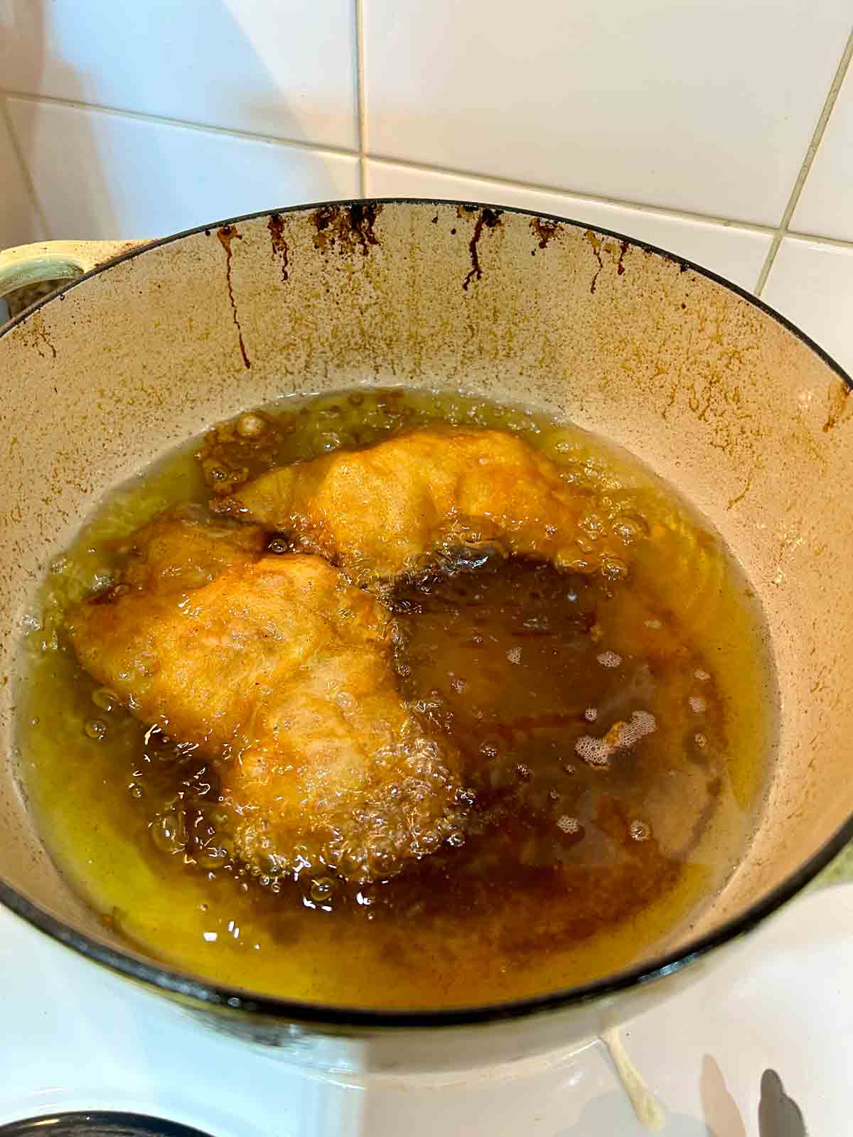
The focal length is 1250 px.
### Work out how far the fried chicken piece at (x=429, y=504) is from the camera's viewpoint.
Roughly 38.2 cm from the viewpoint.

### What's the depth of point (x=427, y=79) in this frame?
About 39.2 cm from the camera.

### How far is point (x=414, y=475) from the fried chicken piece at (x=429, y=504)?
It comes to 1.0 cm.

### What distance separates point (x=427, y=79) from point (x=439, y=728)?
My estimate is 20.3 cm.

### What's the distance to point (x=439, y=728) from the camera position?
Approximately 34.3 cm.

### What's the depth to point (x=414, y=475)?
It's roughly 38.2 cm from the lens.

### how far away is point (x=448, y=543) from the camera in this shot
It's roughly 38.5 cm from the lens.

